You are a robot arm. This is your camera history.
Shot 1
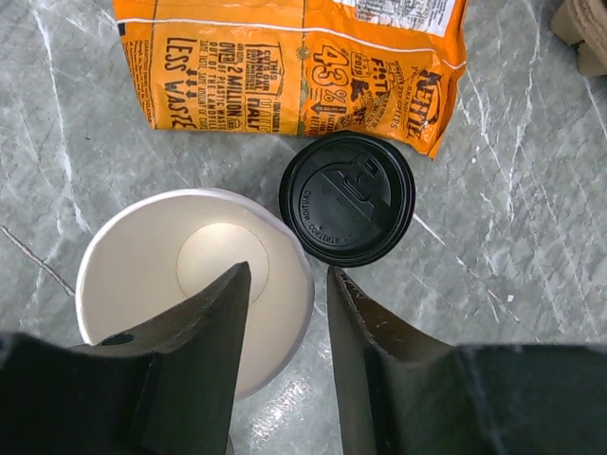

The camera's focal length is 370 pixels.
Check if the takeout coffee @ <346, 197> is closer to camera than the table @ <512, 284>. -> yes
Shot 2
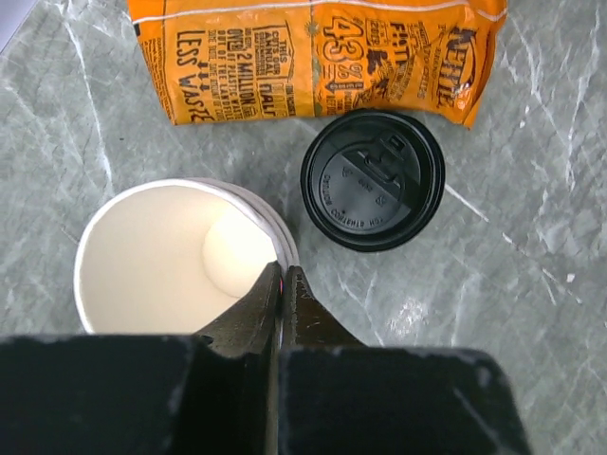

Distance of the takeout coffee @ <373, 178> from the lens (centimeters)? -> 25.0 cm
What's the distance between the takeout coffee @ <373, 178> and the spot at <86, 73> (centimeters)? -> 23.6 cm
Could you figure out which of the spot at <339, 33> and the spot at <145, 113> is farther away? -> the spot at <145, 113>
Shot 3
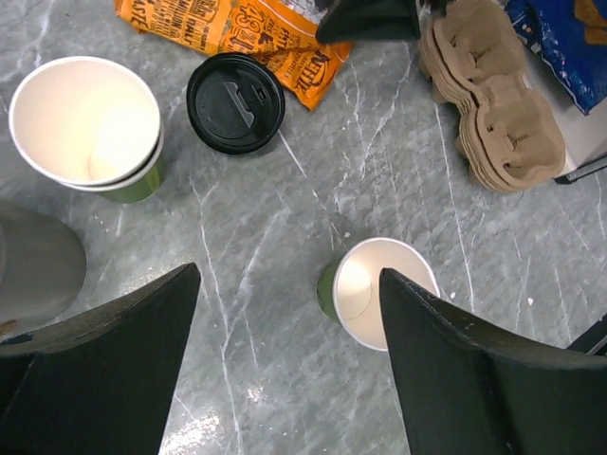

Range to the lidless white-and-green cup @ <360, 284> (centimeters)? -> 39.0 cm
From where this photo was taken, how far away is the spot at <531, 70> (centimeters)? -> 45.6 cm
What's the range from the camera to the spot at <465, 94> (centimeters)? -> 39.5 cm
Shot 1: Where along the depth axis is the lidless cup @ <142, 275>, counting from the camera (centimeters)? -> 18.1 cm
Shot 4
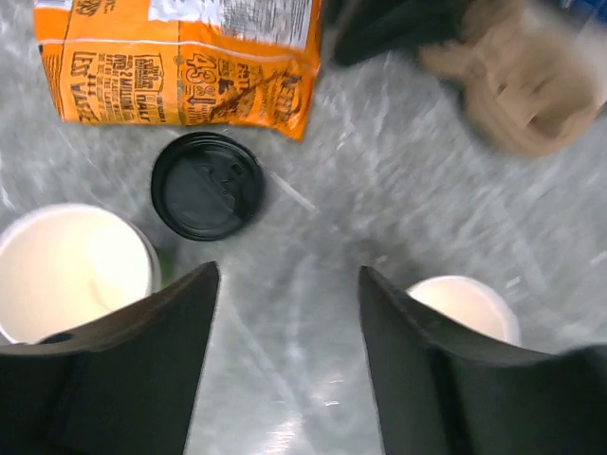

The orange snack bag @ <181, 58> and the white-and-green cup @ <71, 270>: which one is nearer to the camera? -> the white-and-green cup
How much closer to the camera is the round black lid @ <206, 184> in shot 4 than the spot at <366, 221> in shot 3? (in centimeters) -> 8.9 cm
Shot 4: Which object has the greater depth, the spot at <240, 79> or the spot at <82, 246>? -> the spot at <240, 79>
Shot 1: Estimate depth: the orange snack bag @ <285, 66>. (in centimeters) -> 24.6 cm
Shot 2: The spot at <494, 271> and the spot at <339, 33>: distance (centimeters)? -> 20.5 cm
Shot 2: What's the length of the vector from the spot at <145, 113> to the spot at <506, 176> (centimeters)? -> 28.0 cm
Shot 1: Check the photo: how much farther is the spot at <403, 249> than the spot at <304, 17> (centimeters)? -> 5.9 cm
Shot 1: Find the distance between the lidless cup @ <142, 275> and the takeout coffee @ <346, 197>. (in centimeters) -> 14.5 cm
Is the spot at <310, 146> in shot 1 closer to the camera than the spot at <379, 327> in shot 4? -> no
